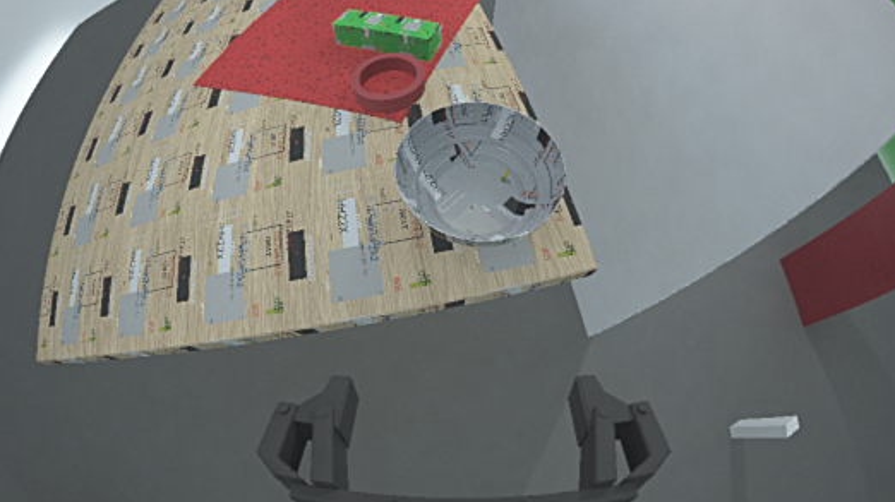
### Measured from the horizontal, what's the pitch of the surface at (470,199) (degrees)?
Around 0 deg.

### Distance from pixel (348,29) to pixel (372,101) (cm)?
Around 16 cm.

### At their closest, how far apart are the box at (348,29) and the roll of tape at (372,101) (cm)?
Around 2 cm.

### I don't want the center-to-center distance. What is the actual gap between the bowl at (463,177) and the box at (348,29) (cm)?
Around 16 cm.

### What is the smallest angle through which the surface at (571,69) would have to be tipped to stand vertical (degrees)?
Around 0 deg.

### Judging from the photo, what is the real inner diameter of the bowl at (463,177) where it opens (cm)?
Around 16 cm.

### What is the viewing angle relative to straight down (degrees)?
Around 23 deg.

